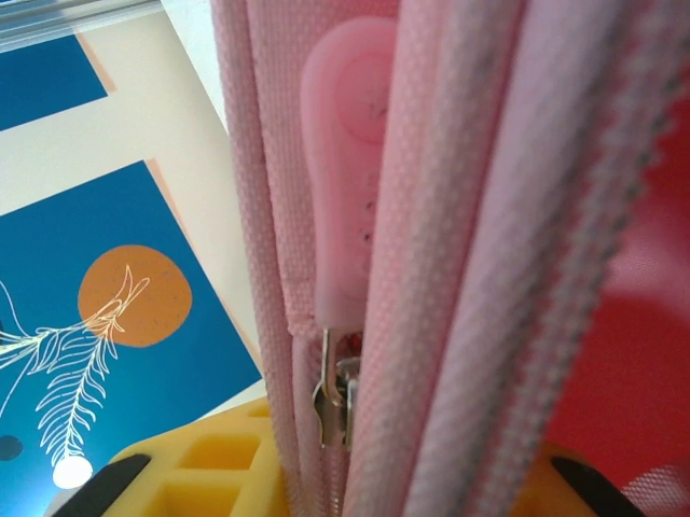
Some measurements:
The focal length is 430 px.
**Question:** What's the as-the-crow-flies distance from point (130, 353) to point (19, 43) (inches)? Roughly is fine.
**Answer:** 19

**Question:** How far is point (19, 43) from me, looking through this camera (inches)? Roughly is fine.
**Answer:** 24

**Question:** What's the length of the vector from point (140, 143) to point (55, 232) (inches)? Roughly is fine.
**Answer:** 7

